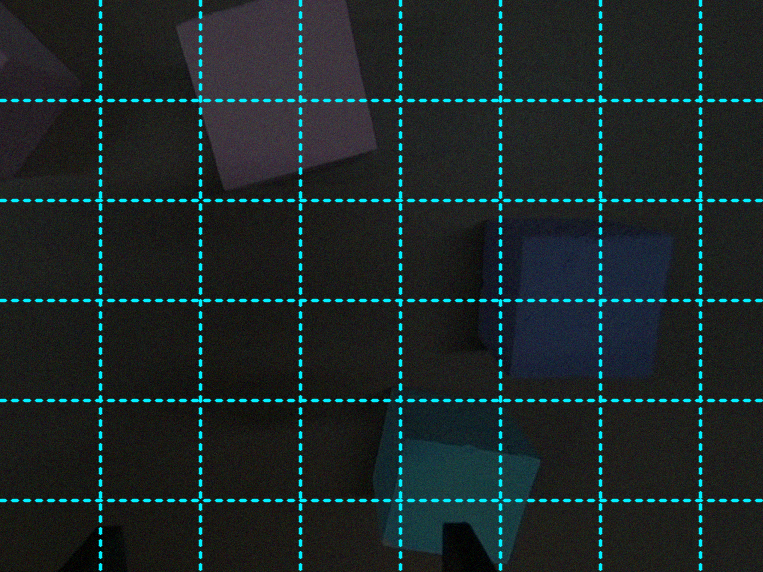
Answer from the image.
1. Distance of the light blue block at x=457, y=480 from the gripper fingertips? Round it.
0.11 m
